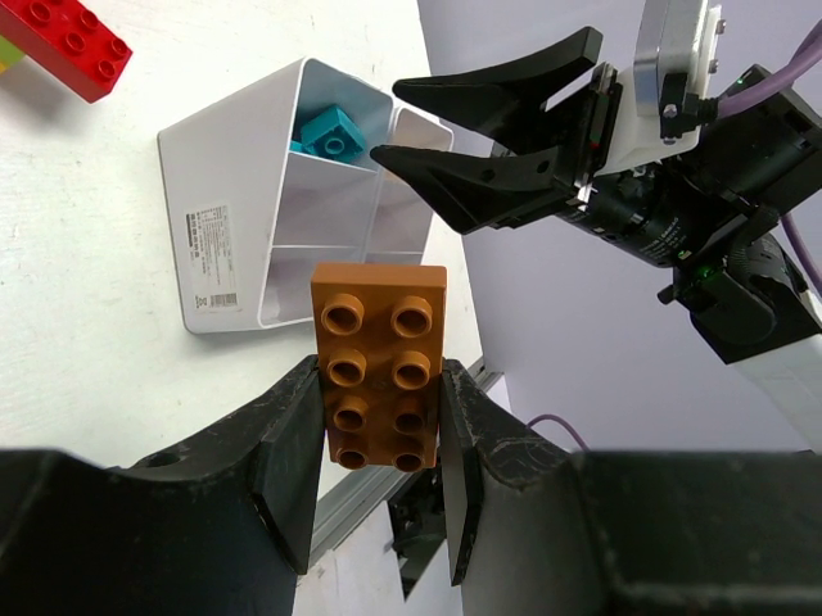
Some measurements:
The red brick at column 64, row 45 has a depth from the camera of 23.5 cm.
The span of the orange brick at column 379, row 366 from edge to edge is 3.1 cm.
